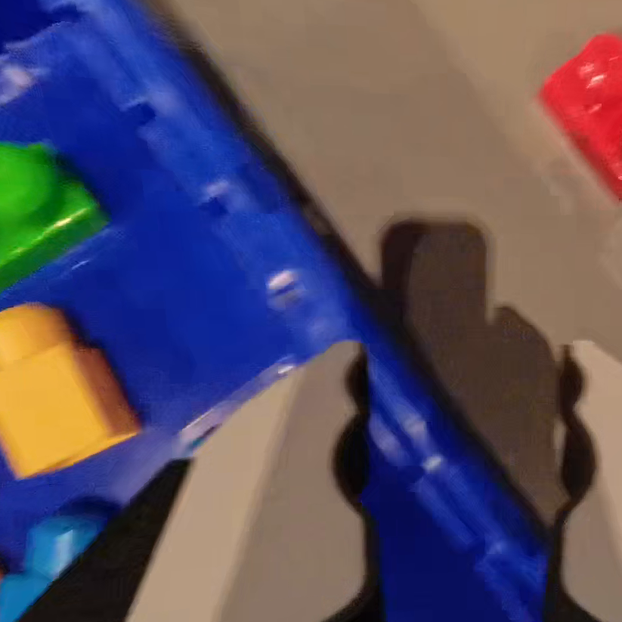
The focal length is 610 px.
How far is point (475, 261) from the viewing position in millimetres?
276

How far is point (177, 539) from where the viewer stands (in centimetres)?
8.2

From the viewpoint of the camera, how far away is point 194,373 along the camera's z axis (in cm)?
27.8

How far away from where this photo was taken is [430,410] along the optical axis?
0.565ft

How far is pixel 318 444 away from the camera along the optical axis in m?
0.10

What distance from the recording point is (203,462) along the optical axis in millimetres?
96

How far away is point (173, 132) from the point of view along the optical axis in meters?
0.19

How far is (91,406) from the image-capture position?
0.25 metres
